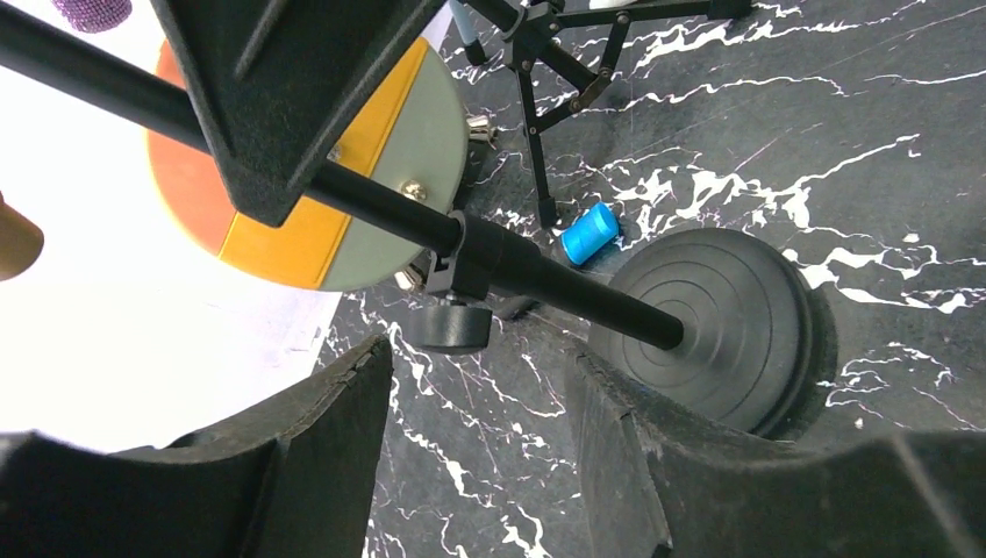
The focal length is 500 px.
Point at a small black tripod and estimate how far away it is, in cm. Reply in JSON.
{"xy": [528, 26], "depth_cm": 29.5}
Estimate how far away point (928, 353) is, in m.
0.17
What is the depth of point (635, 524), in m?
0.08
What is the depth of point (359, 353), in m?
0.12
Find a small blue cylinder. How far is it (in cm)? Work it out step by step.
Position in the image: (593, 229)
Edges: (566, 252), (612, 215)
Apparent span = √((612 − 566)² + (252 − 215)²) = 59 px
Actual span ≈ 3.5 cm
Depth = focal length × actual span / apparent span = 500 × 3.5 / 59 = 29.7 cm
